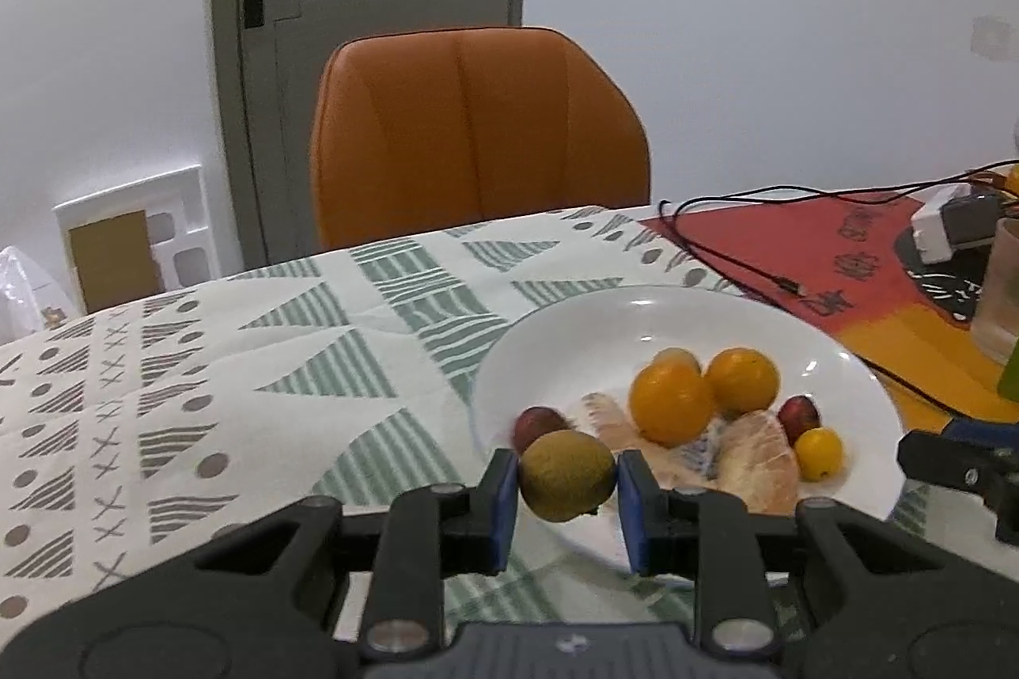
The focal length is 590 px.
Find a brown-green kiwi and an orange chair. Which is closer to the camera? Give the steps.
Brown-green kiwi: pixel (566, 483), depth ≈ 14.3 cm
Orange chair: pixel (479, 133), depth ≈ 76.5 cm
Comparison: 14.3 < 76.5
Closer to the camera: brown-green kiwi
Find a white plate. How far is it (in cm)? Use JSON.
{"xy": [855, 382], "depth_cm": 28.8}
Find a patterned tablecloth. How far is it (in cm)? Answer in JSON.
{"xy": [183, 366], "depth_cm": 31.4}
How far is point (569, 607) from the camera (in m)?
0.210
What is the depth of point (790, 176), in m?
0.958
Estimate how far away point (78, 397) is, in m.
0.280
